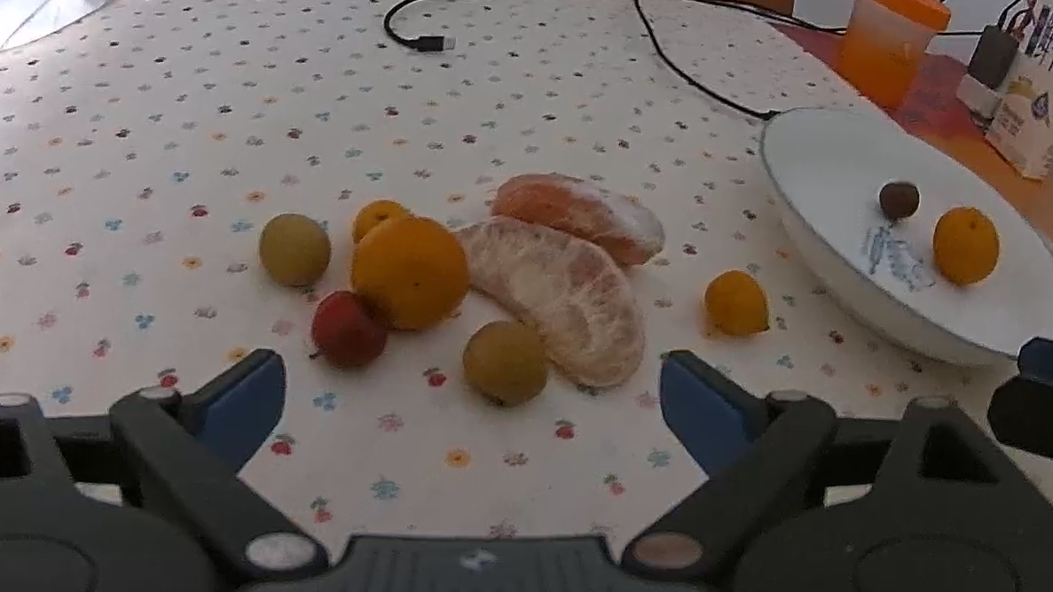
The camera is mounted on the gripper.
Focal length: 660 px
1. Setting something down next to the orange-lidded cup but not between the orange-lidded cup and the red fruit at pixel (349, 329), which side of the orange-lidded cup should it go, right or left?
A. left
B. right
B.
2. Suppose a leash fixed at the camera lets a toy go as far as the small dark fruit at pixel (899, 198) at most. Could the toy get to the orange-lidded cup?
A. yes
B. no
B.
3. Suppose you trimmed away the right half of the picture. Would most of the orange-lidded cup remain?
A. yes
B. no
B.
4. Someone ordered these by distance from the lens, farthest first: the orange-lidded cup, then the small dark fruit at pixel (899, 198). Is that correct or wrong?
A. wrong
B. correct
B.
